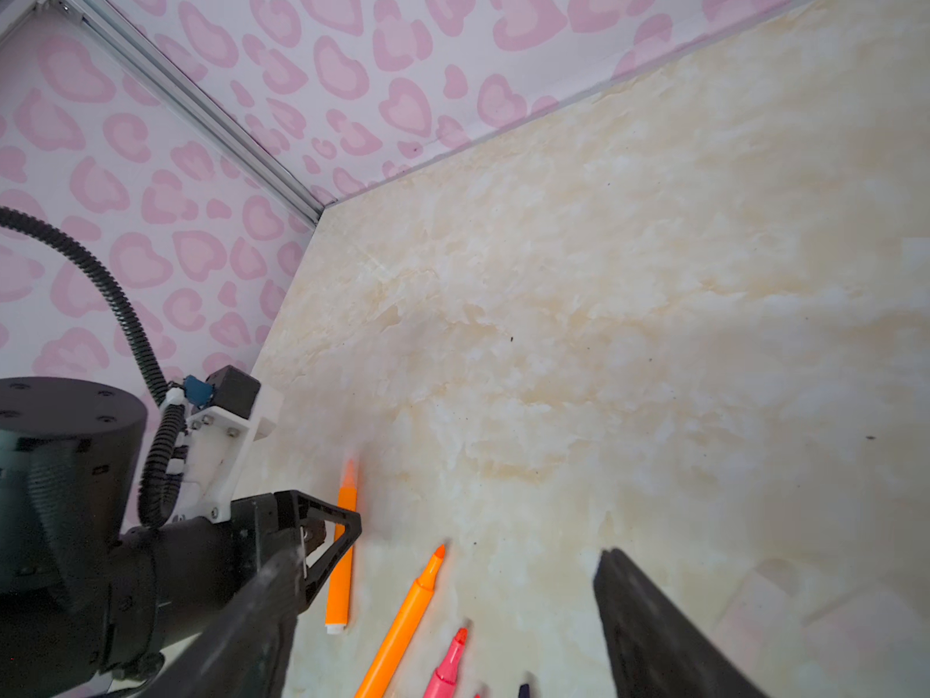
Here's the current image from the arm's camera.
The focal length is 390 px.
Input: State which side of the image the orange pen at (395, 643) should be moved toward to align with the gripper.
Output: right
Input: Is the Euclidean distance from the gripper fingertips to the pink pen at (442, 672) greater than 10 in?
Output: no
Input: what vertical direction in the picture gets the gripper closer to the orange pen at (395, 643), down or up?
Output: down
